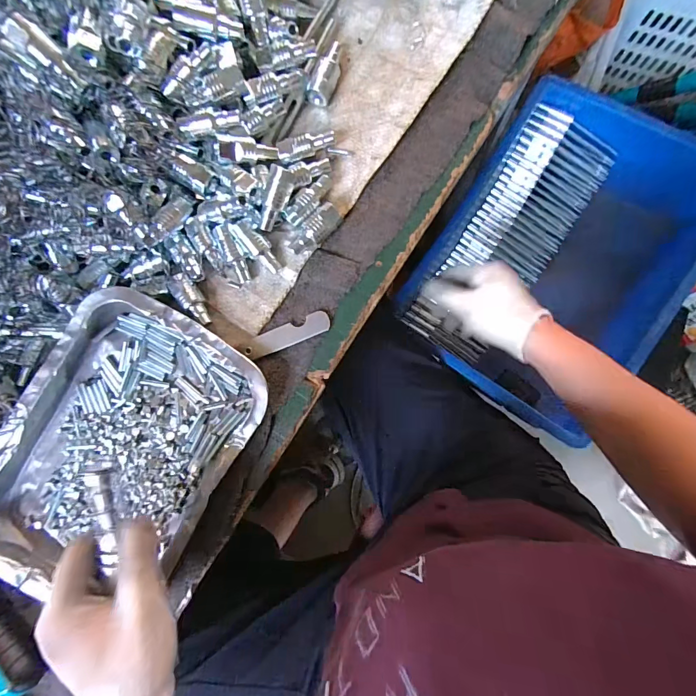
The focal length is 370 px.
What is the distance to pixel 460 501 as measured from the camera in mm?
367

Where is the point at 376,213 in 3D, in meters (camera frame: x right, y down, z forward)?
(0.025, -0.120, 0.330)

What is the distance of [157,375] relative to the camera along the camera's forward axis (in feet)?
1.102

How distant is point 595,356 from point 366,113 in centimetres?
30.0

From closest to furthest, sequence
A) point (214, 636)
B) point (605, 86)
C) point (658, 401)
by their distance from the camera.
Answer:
point (658, 401), point (214, 636), point (605, 86)

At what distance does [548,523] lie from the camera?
0.320 m

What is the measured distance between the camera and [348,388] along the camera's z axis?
1.669 ft

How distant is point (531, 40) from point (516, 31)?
0.020m

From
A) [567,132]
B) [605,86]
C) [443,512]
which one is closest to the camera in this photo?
[443,512]

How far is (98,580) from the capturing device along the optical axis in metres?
0.247

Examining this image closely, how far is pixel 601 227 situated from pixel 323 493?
70.3 cm

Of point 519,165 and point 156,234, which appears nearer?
point 156,234

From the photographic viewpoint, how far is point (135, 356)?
1.101 ft

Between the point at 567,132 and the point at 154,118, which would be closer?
the point at 154,118

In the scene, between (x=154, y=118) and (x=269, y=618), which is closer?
(x=154, y=118)

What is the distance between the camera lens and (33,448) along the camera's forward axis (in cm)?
33.0

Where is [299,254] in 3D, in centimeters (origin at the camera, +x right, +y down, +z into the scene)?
(-4.3, -8.3, 32.7)

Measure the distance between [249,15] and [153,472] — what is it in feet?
1.320

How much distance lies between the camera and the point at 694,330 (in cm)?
53.9

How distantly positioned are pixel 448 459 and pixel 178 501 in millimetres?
284

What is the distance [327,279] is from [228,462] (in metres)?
0.178

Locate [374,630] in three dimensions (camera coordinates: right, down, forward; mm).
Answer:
(18, 188, 246)

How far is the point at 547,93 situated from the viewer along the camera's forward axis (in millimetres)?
496
